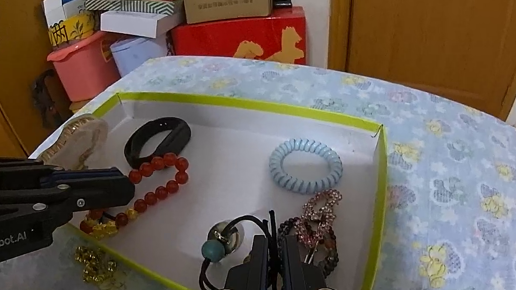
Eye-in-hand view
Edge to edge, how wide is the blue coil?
55 mm

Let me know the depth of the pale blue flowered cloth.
138 mm

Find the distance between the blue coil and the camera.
182 mm

